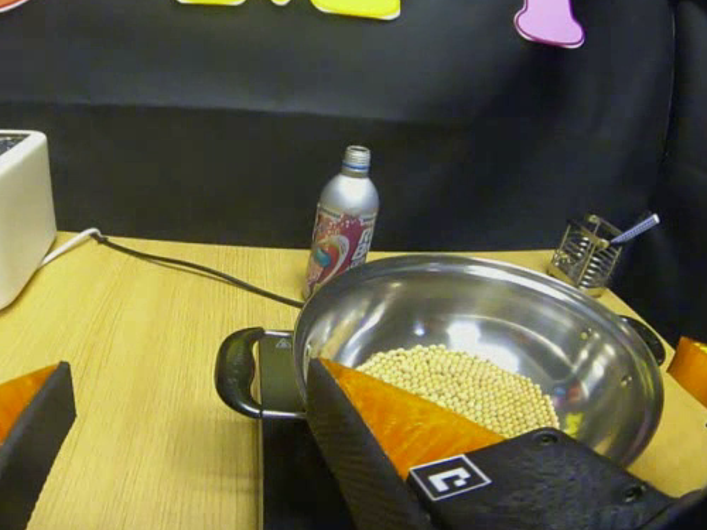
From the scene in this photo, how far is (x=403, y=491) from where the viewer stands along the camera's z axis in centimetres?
8.4

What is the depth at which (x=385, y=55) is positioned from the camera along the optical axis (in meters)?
0.605

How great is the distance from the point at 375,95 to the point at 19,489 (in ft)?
2.176

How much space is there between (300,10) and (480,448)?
637mm

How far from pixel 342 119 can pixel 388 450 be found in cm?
60.3

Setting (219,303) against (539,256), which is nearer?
(219,303)

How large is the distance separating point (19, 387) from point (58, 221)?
60.6 centimetres

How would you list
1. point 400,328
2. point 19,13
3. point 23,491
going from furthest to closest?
point 19,13 > point 400,328 > point 23,491

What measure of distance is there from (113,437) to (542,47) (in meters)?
0.848

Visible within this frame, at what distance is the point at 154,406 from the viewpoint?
1.011 feet

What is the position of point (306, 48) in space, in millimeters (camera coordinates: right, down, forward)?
(-51, -342, 569)

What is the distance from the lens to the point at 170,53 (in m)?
0.516

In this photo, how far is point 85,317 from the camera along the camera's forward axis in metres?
0.373

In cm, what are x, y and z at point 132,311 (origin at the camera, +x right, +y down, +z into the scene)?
(-21.0, 5.8, 40.2)

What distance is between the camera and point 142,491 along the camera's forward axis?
0.238 meters

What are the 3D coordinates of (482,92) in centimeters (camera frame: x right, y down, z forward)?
(23.0, -29.8, 67.7)

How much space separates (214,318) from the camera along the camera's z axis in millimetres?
425

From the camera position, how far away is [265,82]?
1.889ft

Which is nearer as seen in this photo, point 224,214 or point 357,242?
point 357,242

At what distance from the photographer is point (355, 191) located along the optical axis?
414 mm

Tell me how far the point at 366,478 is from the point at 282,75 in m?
0.607

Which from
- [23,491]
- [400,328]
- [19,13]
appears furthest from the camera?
[19,13]

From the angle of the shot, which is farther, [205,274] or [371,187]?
[205,274]
